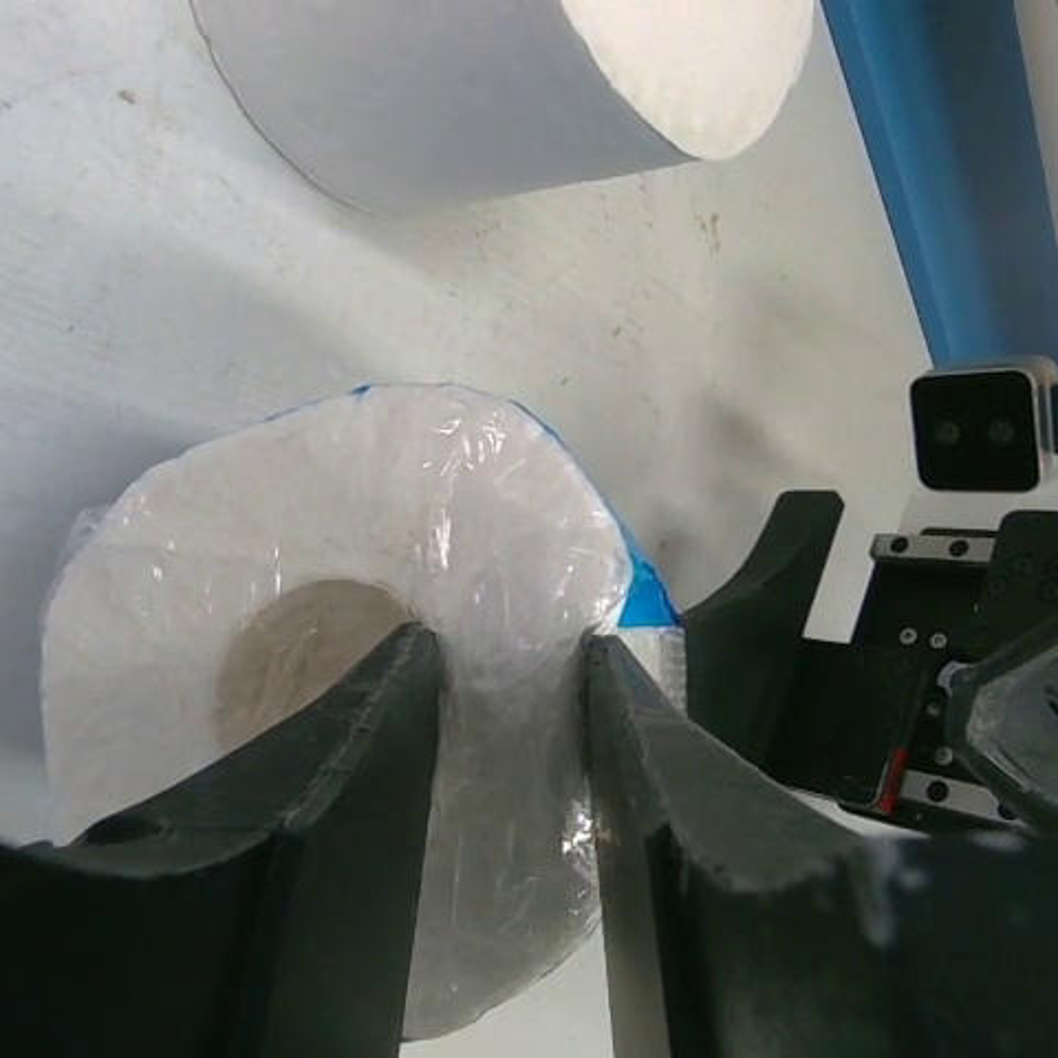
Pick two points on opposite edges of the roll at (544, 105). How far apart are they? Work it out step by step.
True size ≈ 12.7 cm
Edge pixels: (243, 105), (779, 105)
Apparent size = 779 − 243 = 536 px
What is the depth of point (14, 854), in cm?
3.9
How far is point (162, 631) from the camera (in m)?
0.148
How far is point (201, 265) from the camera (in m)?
0.229
